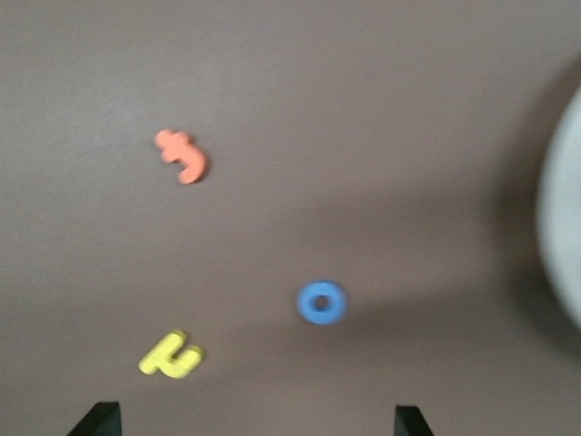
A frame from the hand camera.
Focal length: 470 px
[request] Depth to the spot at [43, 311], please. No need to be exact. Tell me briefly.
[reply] Somewhere near 0.28 m.
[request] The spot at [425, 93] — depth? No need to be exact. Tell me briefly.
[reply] Approximately 0.25 m.
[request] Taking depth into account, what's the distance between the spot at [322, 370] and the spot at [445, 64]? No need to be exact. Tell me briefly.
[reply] Somewhere around 0.18 m.
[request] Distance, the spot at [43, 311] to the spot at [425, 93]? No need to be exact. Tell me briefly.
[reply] Just about 0.26 m.
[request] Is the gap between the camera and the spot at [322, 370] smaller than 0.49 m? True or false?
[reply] True.
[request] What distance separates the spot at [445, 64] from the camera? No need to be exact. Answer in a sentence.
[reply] The depth is 0.24 m.
